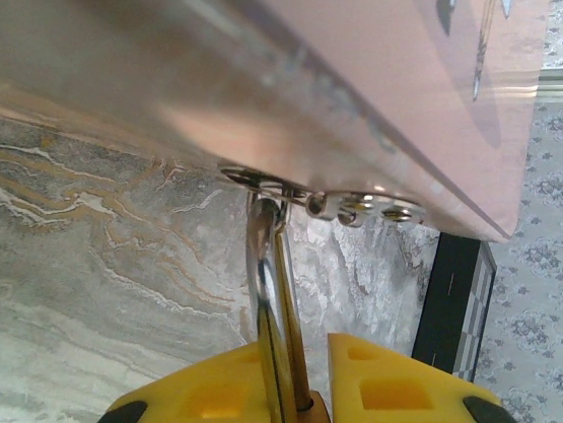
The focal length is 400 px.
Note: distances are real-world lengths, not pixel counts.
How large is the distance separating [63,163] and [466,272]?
0.382m

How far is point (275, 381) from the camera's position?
67 mm

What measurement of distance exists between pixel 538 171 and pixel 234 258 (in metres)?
0.669

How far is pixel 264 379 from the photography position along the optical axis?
6.8cm

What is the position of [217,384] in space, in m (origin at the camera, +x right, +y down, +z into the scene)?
(-0.011, 0.030, 0.070)

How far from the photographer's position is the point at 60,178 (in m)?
0.096

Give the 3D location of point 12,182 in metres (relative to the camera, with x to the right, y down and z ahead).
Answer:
(-0.058, -0.006, 0.088)

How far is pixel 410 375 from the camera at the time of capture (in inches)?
2.71

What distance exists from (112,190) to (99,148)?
1.1cm

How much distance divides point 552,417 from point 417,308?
13.62 inches

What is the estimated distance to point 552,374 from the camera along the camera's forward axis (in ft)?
1.808

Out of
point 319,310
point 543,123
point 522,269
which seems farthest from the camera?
point 543,123

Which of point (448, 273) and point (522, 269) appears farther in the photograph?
point (522, 269)

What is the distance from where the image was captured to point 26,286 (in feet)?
0.309

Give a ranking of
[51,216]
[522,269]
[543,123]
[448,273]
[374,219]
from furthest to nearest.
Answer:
[543,123], [522,269], [448,273], [374,219], [51,216]

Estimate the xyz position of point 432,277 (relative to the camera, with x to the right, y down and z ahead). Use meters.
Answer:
(0.156, 0.068, 0.404)

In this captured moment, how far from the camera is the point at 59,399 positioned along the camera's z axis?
105mm

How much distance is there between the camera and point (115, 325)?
11.5cm

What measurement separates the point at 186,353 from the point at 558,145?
72.1 cm

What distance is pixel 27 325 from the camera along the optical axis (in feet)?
0.314

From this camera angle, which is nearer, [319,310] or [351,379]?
[351,379]

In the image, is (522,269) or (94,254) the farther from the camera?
(522,269)

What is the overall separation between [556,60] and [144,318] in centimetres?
76.3
